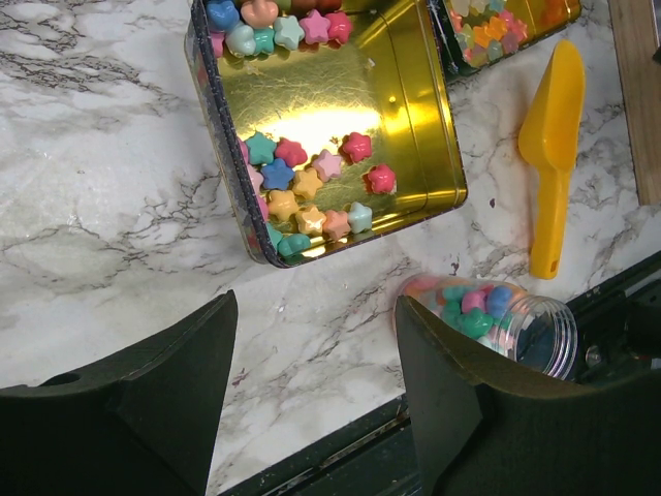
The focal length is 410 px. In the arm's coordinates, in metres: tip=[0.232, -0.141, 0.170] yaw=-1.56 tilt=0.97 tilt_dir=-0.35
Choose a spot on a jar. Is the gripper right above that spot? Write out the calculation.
Jar: at (524, 326)
Spot straight below the gripper: (225, 282)
Offset right in the image ~ 0.178 m
Offset up in the image ~ -0.030 m
Image right, in the arm's axes = (cos(yaw), sin(yaw)) = (cos(-1.56), sin(-1.56)) = (0.011, -1.000)
Image up, in the arm's axes = (-sin(yaw), cos(yaw)) = (1.000, 0.011)
Move = offset right * image right + offset up * image up = 0.178 * (0.011, -1.000) + (-0.030) * (1.000, 0.011) = (-0.028, -0.178) m
Target = tip + move = (0.232, -0.141) + (-0.028, -0.178) = (0.204, -0.319) m
Distance to move = sqrt((-0.028)**2 + (-0.178)**2) = 0.180 m
Lined up (within 0.02 m)? 0.180 >= 0.02, so no
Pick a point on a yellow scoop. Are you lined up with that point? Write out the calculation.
Yellow scoop: at (549, 131)
Spot straight below the gripper: (225, 282)
Offset right in the image ~ 0.294 m
Offset up in the image ~ 0.136 m
Image right, in the arm's axes = (cos(yaw), sin(yaw)) = (cos(-1.56), sin(-1.56)) = (0.011, -1.000)
Image up, in the arm's axes = (-sin(yaw), cos(yaw)) = (1.000, 0.011)
Move = offset right * image right + offset up * image up = 0.294 * (0.011, -1.000) + 0.136 * (1.000, 0.011) = (0.139, -0.293) m
Target = tip + move = (0.232, -0.141) + (0.139, -0.293) = (0.371, -0.434) m
Distance to move = sqrt(0.139**2 + (-0.293)**2) = 0.324 m
Lined up (within 0.02 m)? 0.324 >= 0.02, so no
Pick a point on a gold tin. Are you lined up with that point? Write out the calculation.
Gold tin: at (377, 87)
Spot straight below the gripper: (225, 282)
Offset right in the image ~ 0.122 m
Offset up in the image ~ 0.158 m
Image right, in the arm's axes = (cos(yaw), sin(yaw)) = (cos(-1.56), sin(-1.56)) = (0.011, -1.000)
Image up, in the arm's axes = (-sin(yaw), cos(yaw)) = (1.000, 0.011)
Move = offset right * image right + offset up * image up = 0.122 * (0.011, -1.000) + 0.158 * (1.000, 0.011) = (0.159, -0.120) m
Target = tip + move = (0.232, -0.141) + (0.159, -0.120) = (0.391, -0.261) m
Distance to move = sqrt(0.159**2 + (-0.120)**2) = 0.199 m
Lined up (within 0.02 m)? 0.199 >= 0.02, so no
